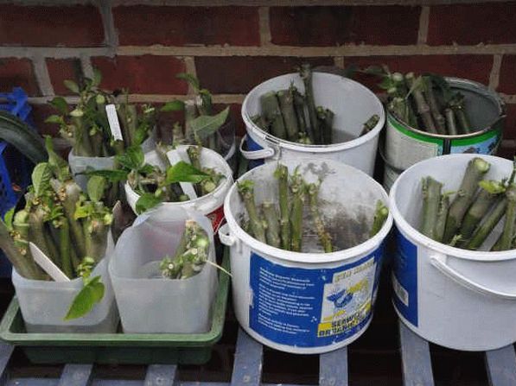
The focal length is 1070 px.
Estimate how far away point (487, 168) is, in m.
1.36
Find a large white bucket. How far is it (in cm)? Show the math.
Location: (471, 275)
Opposite edges: (452, 346), (499, 158)
Apparent size = √((499 - 452)² + (346 - 158)²) = 194 px
Real size ≈ 23.8 cm
Depth = focal length · real size / apparent size = 1070 · 23.8 / 194 = 131.3 cm
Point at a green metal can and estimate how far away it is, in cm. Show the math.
Location: (436, 144)
Opposite edges: (384, 160), (504, 105)
Apparent size = √((504 - 384)² + (160 - 105)²) = 132 px
Real size ≈ 17.7 cm
Depth = focal length · real size / apparent size = 1070 · 17.7 / 132 = 143.5 cm
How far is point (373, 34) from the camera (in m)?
1.52
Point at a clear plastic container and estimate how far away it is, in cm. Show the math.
Location: (148, 282)
Opposite edges: (151, 211), (169, 332)
Apparent size = √((169 - 151)² + (332 - 211)²) = 122 px
Real size ≈ 14.9 cm
Depth = focal length · real size / apparent size = 1070 · 14.9 / 122 = 130.7 cm
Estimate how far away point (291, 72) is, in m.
1.54
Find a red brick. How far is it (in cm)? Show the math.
Location: (344, 26)
Opposite edges: (270, 26), (417, 24)
Apparent size = √((417 - 270)² + (26 - 24)²) = 147 px
Real size ≈ 20.8 cm
Depth = focal length · real size / apparent size = 1070 · 20.8 / 147 = 151.4 cm
